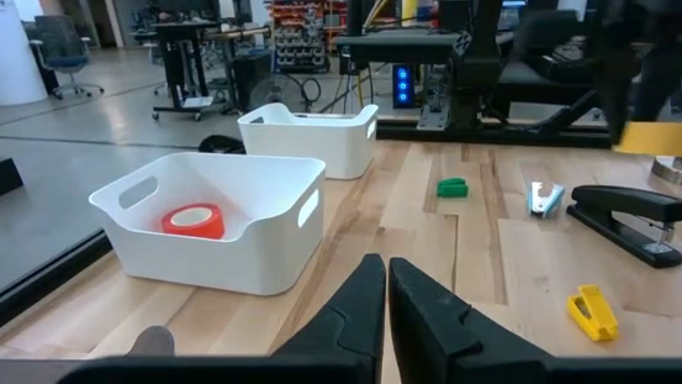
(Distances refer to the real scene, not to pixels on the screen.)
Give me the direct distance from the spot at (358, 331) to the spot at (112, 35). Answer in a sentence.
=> The real-world distance between the spot at (358, 331) and the spot at (112, 35) is approximately 5601 mm.
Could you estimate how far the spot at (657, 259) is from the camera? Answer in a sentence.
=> Seen from the camera, the spot at (657, 259) lies at a depth of 334 mm.
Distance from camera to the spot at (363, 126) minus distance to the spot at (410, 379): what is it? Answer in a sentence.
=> Along the viewing axis, the spot at (363, 126) lies beyond the spot at (410, 379) by 459 mm.
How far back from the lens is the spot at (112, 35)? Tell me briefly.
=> The spot at (112, 35) is at a depth of 4663 mm.
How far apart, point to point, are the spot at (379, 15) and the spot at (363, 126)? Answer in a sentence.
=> The real-world distance between the spot at (379, 15) and the spot at (363, 126) is approximately 650 mm.
